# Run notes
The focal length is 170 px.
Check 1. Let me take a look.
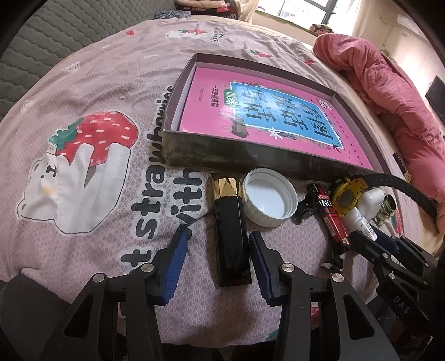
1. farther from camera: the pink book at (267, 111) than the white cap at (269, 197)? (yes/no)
yes
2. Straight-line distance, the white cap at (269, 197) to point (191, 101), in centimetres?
14.4 centimeters
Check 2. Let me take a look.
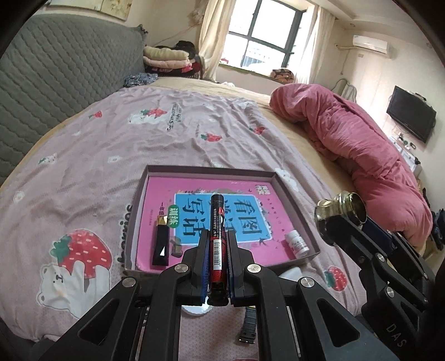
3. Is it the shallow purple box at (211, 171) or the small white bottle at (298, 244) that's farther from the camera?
the shallow purple box
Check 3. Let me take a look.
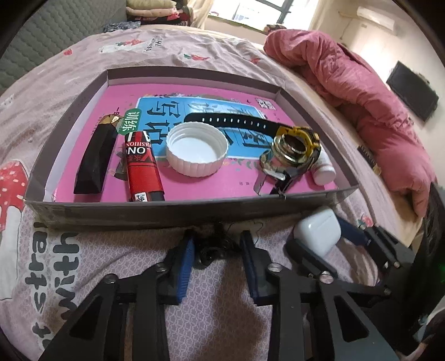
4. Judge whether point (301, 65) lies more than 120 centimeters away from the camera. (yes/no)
no
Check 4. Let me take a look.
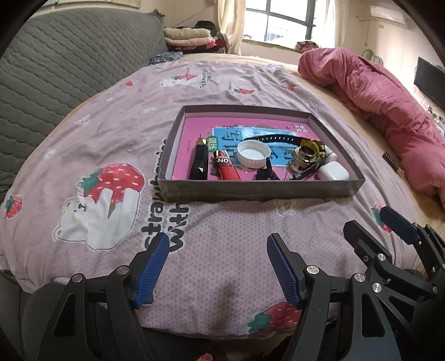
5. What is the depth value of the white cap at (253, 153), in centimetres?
25.3 centimeters
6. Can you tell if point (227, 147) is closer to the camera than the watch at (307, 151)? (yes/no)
no
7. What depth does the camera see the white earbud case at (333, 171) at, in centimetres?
22.1 centimeters
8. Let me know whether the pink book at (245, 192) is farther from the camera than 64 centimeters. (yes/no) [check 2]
no
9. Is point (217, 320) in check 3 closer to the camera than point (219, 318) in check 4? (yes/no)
yes
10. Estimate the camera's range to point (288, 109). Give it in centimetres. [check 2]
88.2 centimeters
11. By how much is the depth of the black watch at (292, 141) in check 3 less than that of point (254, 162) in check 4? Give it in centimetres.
9.3 centimeters
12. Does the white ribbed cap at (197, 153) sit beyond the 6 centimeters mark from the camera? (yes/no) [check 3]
yes
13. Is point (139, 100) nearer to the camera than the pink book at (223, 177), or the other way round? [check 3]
the pink book at (223, 177)
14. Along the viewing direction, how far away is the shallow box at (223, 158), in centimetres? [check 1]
14.0 centimeters
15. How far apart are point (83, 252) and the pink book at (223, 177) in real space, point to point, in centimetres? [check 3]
12.2 centimeters
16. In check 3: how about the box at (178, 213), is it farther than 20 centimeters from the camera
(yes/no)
no
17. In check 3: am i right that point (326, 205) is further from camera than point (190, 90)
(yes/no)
no
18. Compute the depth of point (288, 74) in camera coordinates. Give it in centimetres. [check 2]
238.7 centimeters
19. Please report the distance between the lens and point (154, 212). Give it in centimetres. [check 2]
28.8 centimeters
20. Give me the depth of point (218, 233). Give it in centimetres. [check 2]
11.3 centimeters
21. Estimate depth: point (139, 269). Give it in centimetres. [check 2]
20.1 centimeters
